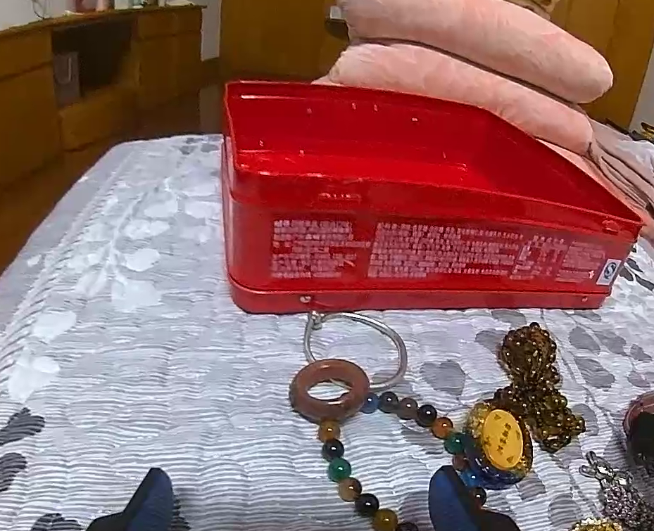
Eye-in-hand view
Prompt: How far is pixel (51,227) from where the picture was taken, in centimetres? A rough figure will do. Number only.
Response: 25

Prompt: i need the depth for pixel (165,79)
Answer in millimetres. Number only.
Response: 2208

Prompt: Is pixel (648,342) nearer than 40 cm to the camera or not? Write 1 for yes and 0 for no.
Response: 1

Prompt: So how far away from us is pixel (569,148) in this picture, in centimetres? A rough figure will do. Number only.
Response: 90

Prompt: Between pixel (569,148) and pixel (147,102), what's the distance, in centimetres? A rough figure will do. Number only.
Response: 202

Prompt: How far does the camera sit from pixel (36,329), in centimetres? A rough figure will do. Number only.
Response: 17

